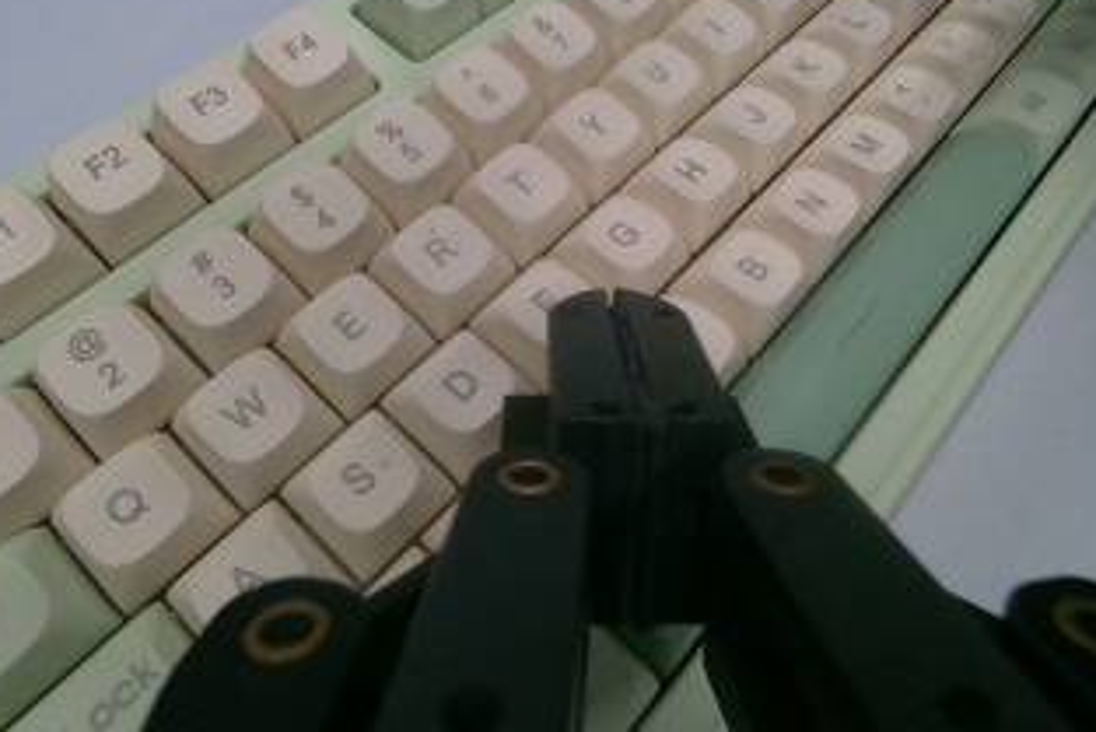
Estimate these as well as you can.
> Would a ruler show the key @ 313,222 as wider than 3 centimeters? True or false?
False.
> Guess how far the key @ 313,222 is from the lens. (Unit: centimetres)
Approximately 11.9 centimeters.
